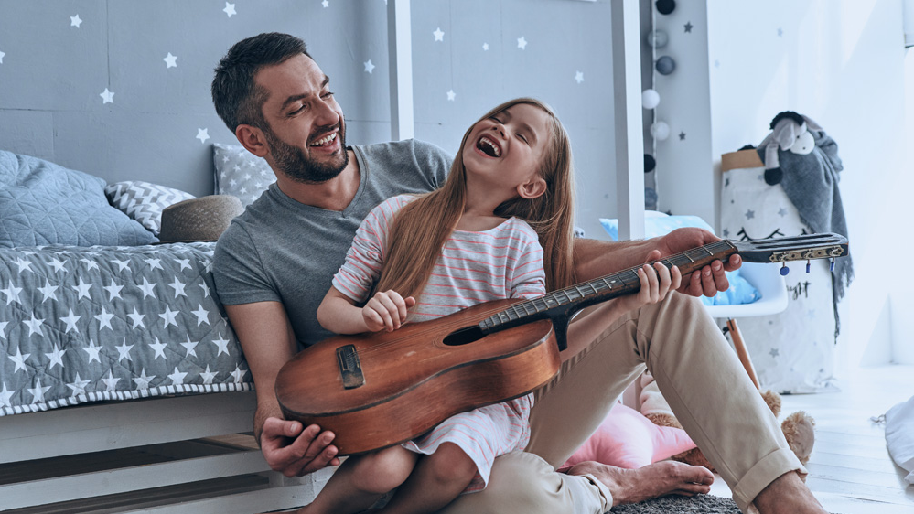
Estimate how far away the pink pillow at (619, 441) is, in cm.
192.8
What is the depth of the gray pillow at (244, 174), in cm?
277.3
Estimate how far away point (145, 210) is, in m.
2.502
